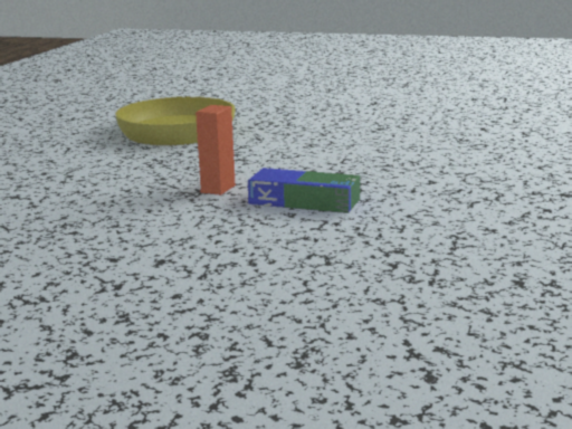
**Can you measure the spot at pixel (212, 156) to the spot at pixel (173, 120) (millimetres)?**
243

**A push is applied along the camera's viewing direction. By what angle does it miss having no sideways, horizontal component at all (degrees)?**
70

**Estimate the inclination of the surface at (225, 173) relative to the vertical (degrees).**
0

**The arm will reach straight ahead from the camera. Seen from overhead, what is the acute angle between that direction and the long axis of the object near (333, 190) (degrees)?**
70

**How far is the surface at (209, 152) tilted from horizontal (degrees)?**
90

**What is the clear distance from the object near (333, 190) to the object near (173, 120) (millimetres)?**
157

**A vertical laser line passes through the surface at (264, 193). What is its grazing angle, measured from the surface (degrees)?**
0

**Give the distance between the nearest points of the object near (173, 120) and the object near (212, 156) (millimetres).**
121

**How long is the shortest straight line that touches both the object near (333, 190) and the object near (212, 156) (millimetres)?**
27

